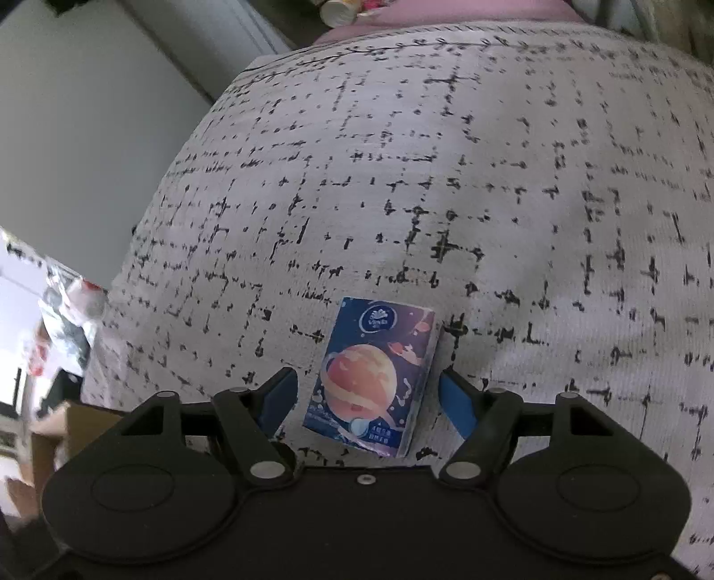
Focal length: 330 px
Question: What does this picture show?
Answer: A black two-fingered gripper with blue fingertips is positioned around a small packet with a planet design, lying on a pale fabric surface with dark markings, with some clutter in the background.

Question: Where along the depth axis is pixel (323, 416), counting from the camera? Reply in plain English.
Answer: Looks like 0.149 metres.

Question: The blue tissue pack near (373, 379) is how far from the camera? Reply in plain English.
Answer: About 0.147 metres from the camera.

Question: Depth estimate for pixel (559, 63), please. Reply in plain English.
Answer: It's 0.187 metres away.

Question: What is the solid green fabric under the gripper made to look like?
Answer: The fabric isn't solid green; it is pale with dark, broken line-like markings.

Question: Tell me which of pixel (493, 375) and pixel (388, 305) is more distant from the lens. Reply in plain English.
Answer: Pixel (388, 305).

